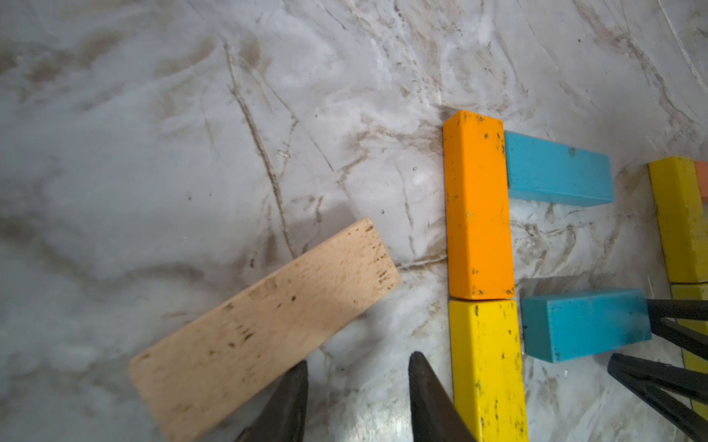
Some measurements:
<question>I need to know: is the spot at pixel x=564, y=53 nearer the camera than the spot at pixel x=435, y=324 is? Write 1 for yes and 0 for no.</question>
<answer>0</answer>
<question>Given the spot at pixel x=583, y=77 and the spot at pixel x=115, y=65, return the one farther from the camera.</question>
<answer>spot at pixel x=583, y=77</answer>
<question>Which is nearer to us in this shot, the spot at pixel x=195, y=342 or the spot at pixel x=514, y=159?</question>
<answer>spot at pixel x=195, y=342</answer>
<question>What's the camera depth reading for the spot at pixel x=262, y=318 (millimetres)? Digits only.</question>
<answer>83</answer>
